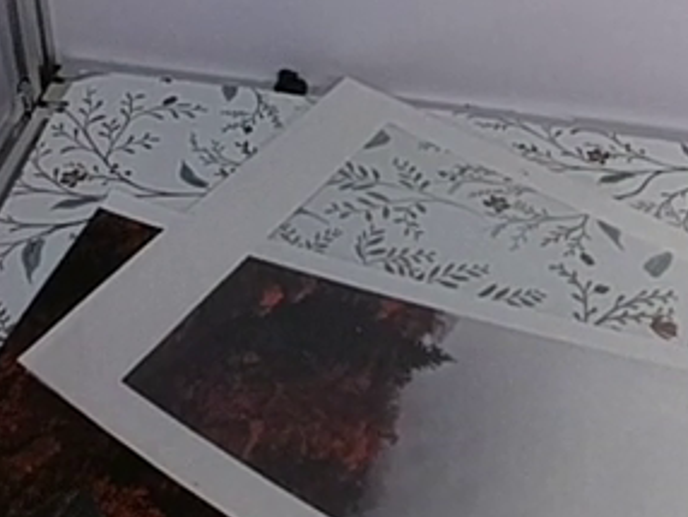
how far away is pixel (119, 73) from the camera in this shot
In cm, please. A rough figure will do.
Looking through the camera, pixel (119, 73) is about 58 cm away.
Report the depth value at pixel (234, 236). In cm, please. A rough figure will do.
In this image, the depth of pixel (234, 236) is roughly 46 cm.
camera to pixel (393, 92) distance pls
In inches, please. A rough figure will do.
The camera sees pixel (393, 92) at a depth of 23 in.
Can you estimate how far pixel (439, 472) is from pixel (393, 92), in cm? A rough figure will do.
The distance from pixel (393, 92) to pixel (439, 472) is 30 cm.
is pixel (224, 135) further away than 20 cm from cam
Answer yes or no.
yes
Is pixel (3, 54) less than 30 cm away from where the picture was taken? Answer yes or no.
no
